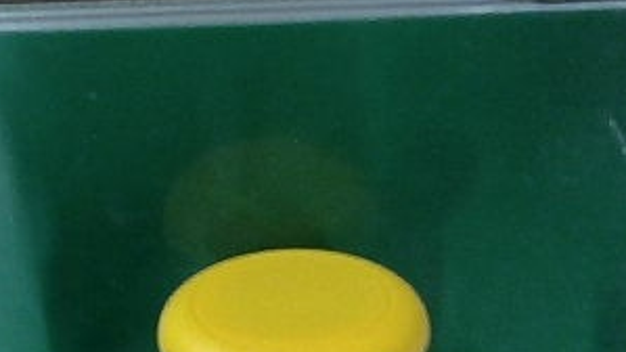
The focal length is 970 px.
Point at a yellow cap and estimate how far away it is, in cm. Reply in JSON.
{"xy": [289, 332], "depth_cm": 13.5}
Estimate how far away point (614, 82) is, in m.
0.155
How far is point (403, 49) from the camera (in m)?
0.154
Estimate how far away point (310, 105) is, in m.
0.156
